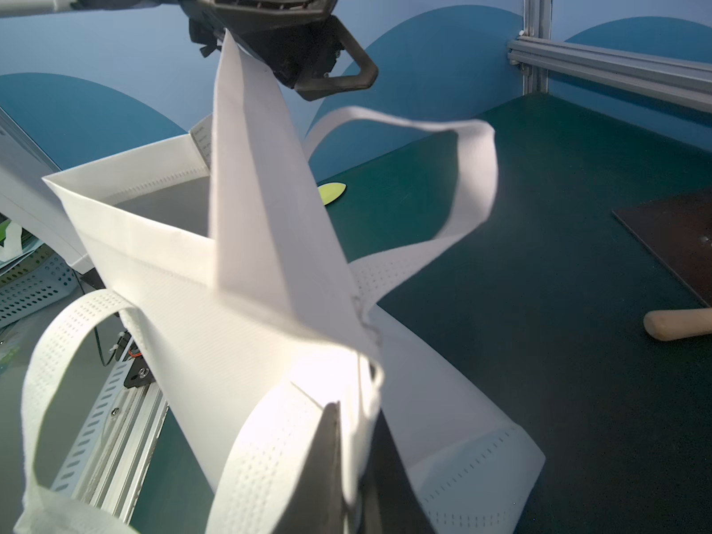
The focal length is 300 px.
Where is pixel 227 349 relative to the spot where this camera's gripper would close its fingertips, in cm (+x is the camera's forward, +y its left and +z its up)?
(2.5, 5.3, 1.6)

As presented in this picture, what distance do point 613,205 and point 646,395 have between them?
0.748 feet

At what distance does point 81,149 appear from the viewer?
596mm

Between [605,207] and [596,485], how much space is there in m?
0.294

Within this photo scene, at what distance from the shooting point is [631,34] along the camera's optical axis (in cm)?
47.2

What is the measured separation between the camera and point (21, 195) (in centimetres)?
29.0

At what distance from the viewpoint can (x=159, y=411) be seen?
373 mm

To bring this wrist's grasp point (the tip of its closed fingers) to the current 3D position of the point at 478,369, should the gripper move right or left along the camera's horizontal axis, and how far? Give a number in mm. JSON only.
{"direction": "right", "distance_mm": 114}

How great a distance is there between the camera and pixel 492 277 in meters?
0.355

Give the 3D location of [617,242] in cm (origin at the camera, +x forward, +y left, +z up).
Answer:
(33.8, -28.1, 2.5)

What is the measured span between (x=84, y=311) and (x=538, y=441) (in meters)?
0.312

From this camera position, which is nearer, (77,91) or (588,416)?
(588,416)

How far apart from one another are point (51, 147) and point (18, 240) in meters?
0.197

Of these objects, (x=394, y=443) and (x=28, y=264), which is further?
(x=28, y=264)

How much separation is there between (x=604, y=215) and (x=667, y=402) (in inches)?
8.37

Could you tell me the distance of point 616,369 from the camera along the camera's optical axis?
257 mm

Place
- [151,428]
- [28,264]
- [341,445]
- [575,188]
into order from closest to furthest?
[341,445], [151,428], [575,188], [28,264]

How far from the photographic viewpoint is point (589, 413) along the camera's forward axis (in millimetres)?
243

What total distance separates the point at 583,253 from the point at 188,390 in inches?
15.36

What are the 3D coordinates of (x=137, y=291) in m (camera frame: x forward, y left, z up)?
(0.149, 0.114, -0.012)

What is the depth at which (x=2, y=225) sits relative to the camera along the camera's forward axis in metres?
0.595

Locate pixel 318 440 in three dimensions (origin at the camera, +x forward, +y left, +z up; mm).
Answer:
(77, 10, -41)

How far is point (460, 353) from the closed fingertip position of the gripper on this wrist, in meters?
0.236

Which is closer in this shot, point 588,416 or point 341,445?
point 341,445

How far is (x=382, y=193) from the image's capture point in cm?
56.6

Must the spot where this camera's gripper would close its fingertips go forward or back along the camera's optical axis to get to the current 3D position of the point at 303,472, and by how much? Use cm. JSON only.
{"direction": "back", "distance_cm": 2.8}

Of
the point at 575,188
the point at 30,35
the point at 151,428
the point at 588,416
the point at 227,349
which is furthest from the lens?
the point at 30,35
